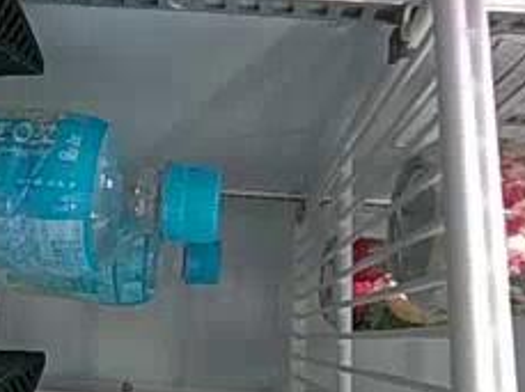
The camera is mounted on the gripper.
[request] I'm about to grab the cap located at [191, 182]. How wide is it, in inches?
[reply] 0.8 inches
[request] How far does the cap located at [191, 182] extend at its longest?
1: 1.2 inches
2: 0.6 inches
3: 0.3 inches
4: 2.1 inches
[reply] 1
